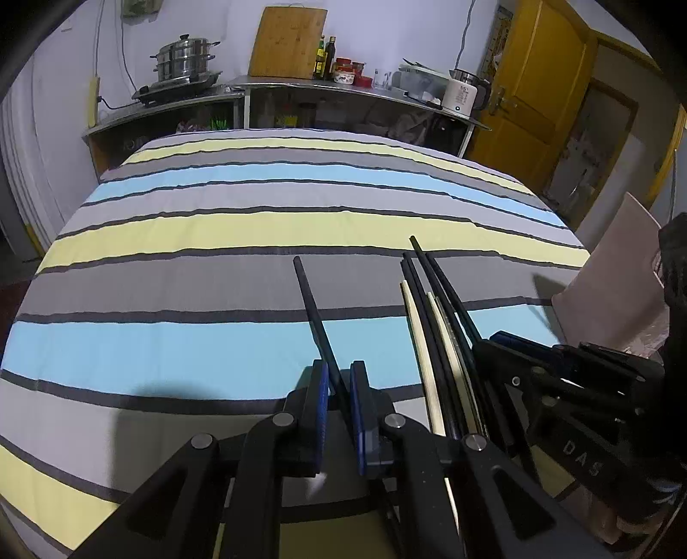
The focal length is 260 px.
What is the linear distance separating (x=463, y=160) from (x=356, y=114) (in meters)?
1.020

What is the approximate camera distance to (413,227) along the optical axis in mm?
217

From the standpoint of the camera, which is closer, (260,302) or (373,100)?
(260,302)

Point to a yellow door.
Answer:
(533, 86)

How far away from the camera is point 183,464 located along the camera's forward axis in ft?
0.173

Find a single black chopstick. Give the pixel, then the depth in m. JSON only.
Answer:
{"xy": [311, 310], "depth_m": 0.149}

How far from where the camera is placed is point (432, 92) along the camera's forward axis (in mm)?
952

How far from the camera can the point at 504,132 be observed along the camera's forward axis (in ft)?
3.385

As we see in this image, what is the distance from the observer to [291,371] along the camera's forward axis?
0.125m

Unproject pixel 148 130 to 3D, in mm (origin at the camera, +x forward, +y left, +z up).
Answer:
(742, 841, 747)

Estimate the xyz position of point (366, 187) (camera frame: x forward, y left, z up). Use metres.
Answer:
(0.251, -0.026, 0.115)

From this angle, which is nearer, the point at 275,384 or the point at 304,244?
the point at 275,384

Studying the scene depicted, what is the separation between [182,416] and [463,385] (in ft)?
0.483

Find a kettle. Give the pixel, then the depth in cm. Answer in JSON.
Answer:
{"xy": [462, 92], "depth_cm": 79.4}

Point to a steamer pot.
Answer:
(185,58)

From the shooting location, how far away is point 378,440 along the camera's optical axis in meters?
0.072

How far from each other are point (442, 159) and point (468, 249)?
0.883ft

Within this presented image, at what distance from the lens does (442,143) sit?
124.8 centimetres

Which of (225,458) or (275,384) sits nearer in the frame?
(225,458)

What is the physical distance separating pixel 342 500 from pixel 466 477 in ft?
0.204

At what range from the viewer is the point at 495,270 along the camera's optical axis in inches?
7.97
